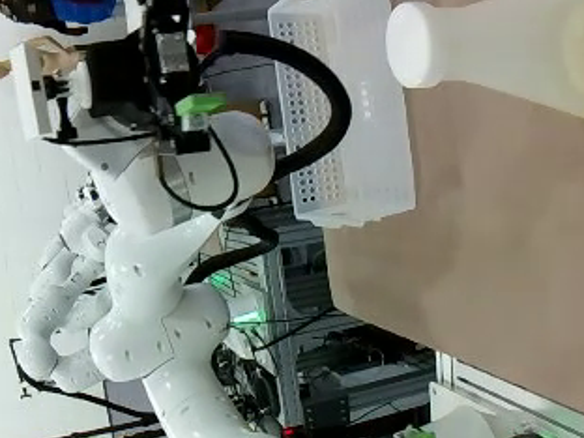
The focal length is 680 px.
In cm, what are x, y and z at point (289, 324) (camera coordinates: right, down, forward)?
(-0.6, 28.9, 185.4)

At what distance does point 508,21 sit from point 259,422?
1730 mm

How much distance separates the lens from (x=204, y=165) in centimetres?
62.9

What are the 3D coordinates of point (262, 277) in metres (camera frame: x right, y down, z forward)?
(-0.078, 0.160, 1.858)

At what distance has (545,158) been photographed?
1.775 feet

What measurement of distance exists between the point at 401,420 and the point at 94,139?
204.0 cm

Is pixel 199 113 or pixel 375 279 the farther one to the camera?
pixel 375 279

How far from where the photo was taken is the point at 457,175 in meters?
0.67

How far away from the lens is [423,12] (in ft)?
1.27

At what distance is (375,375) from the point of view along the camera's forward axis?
2.07m

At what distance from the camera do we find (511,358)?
2.015 feet

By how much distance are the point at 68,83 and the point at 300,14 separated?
42.8 cm

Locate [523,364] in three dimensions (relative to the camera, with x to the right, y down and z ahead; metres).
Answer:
(0.217, 0.130, 0.601)

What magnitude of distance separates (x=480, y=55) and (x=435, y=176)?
12.91 inches

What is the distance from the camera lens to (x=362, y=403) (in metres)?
2.03

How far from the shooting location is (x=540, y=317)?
57.2 centimetres

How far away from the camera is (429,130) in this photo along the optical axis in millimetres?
707

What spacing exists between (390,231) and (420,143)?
13.8cm

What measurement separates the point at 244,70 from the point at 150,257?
327.4cm
